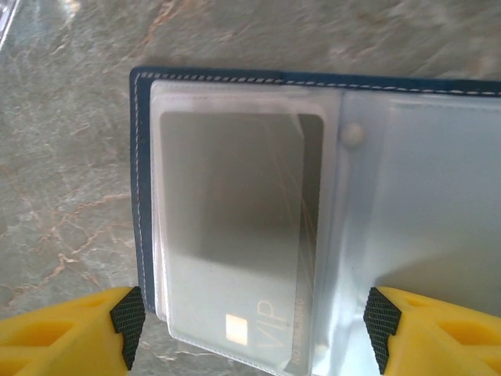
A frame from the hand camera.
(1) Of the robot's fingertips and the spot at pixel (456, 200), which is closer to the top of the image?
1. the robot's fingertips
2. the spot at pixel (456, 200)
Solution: 2
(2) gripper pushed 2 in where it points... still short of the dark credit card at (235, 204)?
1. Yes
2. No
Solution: 2
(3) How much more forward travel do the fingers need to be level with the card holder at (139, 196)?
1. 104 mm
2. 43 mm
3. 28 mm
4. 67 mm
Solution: 2
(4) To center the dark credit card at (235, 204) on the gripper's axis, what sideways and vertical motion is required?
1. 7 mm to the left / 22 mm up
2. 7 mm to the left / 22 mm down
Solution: 1
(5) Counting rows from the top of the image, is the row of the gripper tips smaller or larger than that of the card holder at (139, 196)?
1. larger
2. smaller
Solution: 1
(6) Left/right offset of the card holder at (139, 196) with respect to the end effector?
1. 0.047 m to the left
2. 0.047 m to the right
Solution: 1
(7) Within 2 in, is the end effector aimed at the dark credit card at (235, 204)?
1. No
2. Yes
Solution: 2
